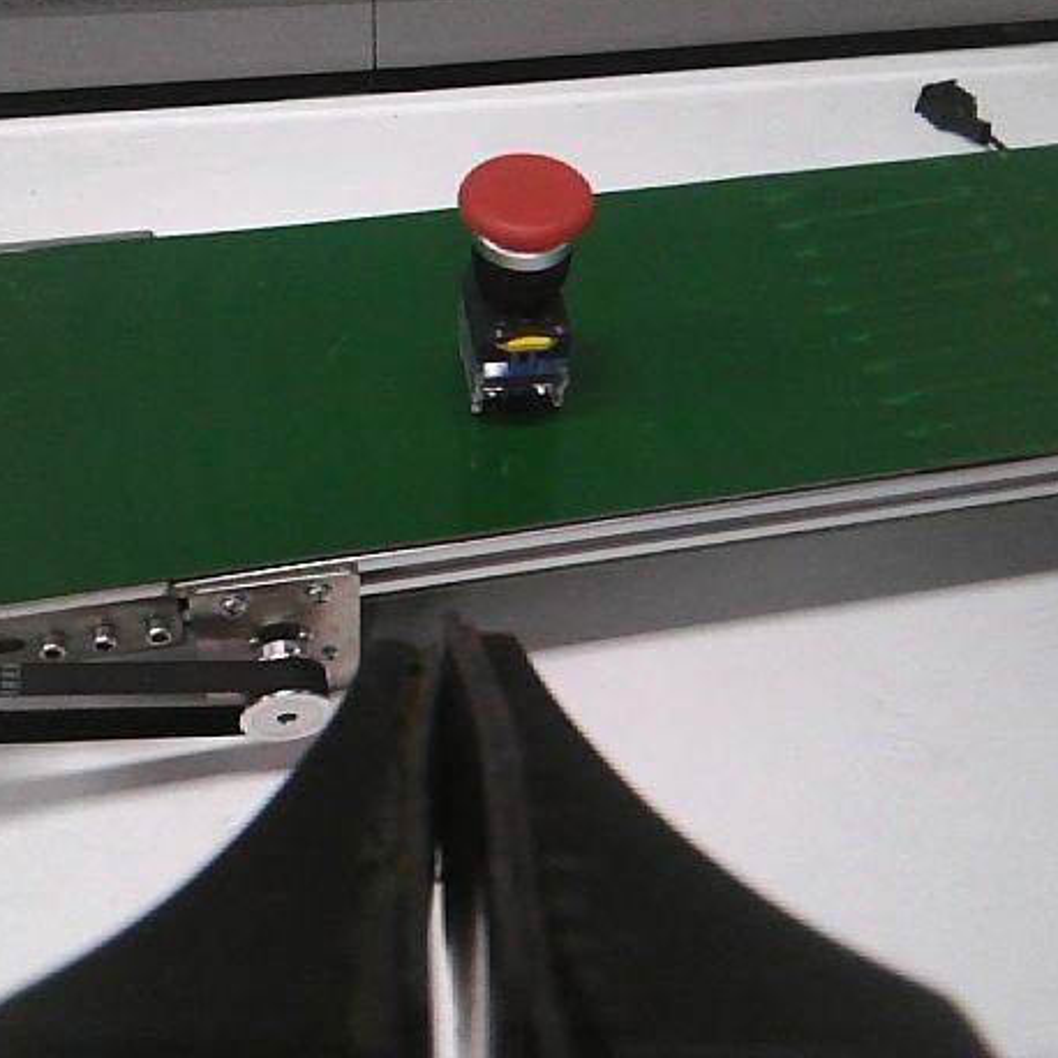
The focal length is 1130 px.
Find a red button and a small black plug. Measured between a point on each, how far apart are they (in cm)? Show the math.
Red button: at (523, 202), depth ~ 30.6 cm
Small black plug: at (945, 100), depth ~ 57.3 cm
Difference in the image plane ~ 25.6 cm
Depth difference = 57.3 - 30.6 = 26.7 cm
Distance = sqrt(difference in the image plane**2 + depth difference**2) = sqrt(25.6**2 + 26.7**2) = 37.0 cm
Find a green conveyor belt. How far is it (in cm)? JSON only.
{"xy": [148, 410], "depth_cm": 36.0}
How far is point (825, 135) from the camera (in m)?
0.58
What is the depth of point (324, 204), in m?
0.53
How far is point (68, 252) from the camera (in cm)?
40.5
